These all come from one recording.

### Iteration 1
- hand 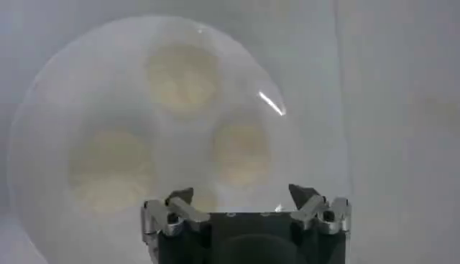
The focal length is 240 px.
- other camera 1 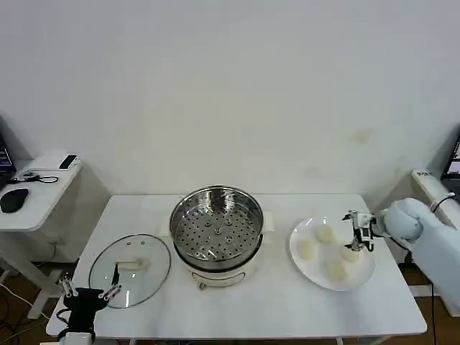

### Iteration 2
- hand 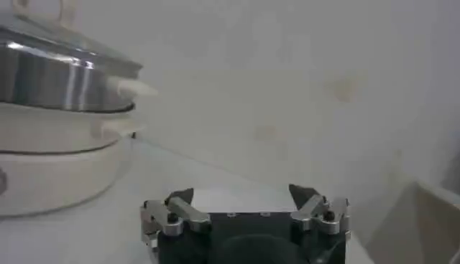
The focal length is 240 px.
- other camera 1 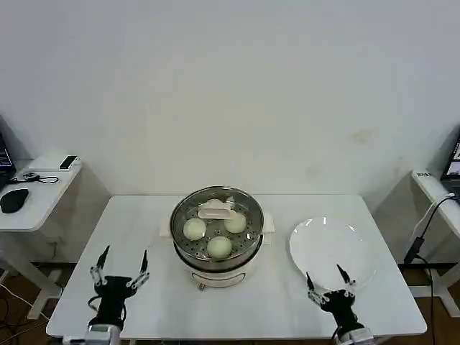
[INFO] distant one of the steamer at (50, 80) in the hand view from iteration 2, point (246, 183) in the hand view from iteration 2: point (246, 183) in the hand view from iteration 2
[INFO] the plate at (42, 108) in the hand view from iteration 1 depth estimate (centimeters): 21.5
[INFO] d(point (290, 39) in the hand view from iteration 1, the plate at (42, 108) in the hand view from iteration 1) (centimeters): 34.3
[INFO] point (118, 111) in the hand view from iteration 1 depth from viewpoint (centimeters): 25.4
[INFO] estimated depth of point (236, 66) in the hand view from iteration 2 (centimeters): 62.5
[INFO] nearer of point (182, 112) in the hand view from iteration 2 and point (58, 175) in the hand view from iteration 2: point (58, 175) in the hand view from iteration 2
